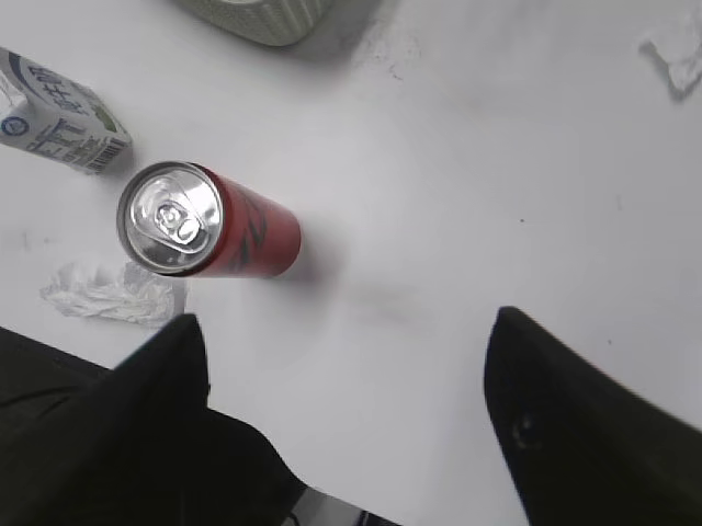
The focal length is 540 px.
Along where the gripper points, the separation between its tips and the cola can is 5.4 inches.
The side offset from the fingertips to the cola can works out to 2.8 inches left.
